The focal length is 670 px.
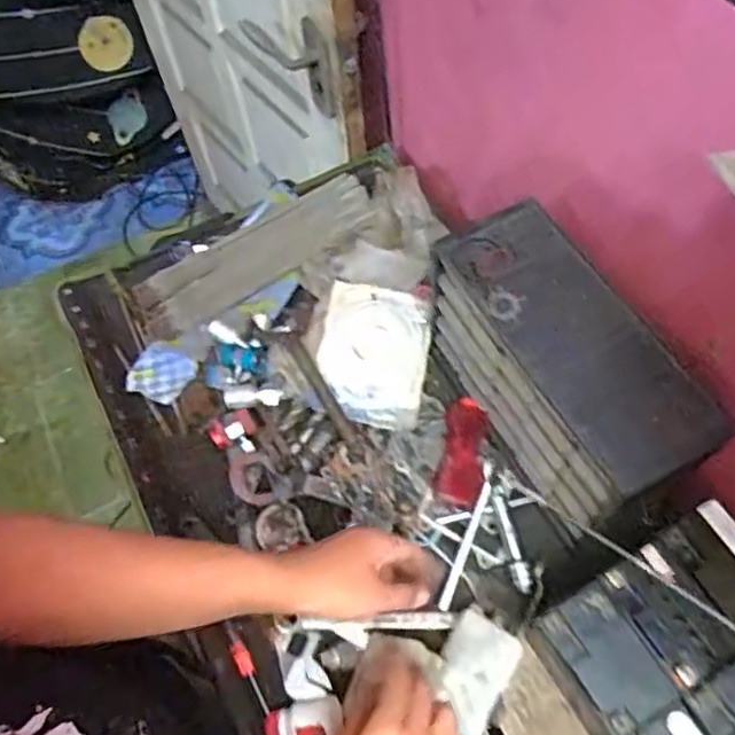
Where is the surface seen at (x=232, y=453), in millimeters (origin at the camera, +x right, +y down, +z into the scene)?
(-152, 96, 753)

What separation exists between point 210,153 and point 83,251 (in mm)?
500

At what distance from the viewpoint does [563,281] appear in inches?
24.50

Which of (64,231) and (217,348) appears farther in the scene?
(64,231)

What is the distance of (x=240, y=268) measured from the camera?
34.94 inches

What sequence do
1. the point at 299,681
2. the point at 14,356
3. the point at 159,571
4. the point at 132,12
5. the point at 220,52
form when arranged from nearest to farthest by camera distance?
the point at 159,571
the point at 299,681
the point at 220,52
the point at 132,12
the point at 14,356

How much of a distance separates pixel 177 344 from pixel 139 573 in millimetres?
431

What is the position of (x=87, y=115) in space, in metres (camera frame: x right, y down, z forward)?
(-0.760, -0.687, 1.806)

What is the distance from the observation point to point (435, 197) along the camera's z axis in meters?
0.874

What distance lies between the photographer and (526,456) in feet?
2.285

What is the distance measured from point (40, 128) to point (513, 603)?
1.759 meters

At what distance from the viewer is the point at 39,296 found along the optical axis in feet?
5.982

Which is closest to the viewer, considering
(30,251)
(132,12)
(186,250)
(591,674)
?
(591,674)

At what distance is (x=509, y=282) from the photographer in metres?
0.640

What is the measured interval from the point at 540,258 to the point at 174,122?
154.4cm

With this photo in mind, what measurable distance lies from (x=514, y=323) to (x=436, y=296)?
0.127m

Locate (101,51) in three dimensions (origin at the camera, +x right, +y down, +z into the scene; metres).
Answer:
(-0.669, -0.799, 1.670)

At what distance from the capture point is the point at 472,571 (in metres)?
0.693

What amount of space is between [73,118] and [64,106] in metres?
0.043

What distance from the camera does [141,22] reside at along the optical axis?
1.599 metres

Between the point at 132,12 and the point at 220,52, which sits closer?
the point at 220,52

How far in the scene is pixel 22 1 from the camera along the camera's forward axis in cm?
155.1
